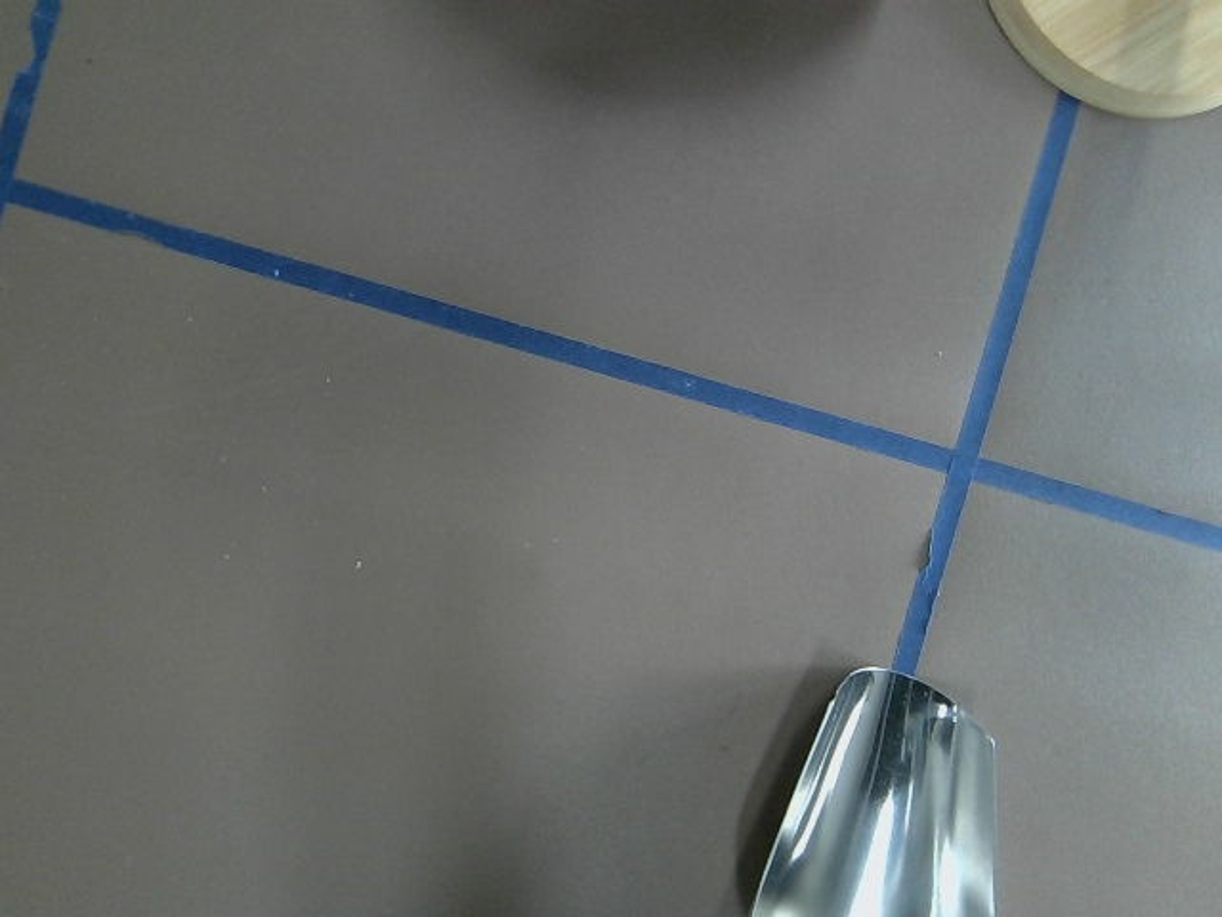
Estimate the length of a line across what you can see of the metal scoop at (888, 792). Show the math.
True span ≈ 8.2 cm
Edge pixels: (795, 792), (993, 792)
Span in pixels = 993 − 795 = 198 px
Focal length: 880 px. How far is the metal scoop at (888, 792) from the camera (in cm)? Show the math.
Distance from the camera = focal length × true span / span in pixels = 880 × 8.2 / 198 = 36.4 cm
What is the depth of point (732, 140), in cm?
35.8
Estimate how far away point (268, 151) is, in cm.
34.9
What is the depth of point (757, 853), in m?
0.36
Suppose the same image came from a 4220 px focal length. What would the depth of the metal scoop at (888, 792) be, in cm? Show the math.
Distance from the camera = focal length × true span / span in pixels = 4220 × 8.2 / 198 = 174.8 cm
